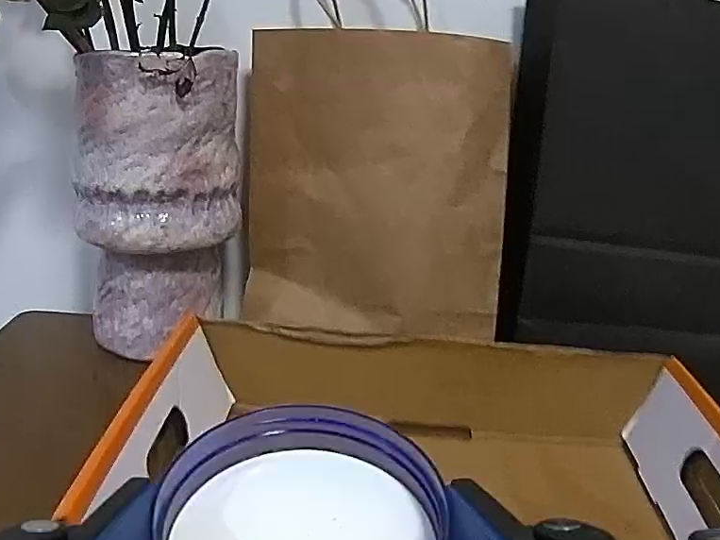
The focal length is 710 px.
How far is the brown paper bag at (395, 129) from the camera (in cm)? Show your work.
Physical size ≈ 20.7 cm
Edge pixels: (248, 122), (506, 135)
Size in pixels = √((506 − 248)² + (135 − 122)²) = 258 px
Distance from the camera = focal length × physical size / size in pixels = 710 × 20.7 / 258 = 57.0 cm
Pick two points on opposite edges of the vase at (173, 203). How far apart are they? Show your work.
Physical size ≈ 12.6 cm
Edge pixels: (76, 205), (239, 202)
Size in pixels = √((239 − 76)² + (205 − 202)²) = 163 px
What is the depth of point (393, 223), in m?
0.541
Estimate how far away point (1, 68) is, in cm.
58.9
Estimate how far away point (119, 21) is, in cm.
50.0
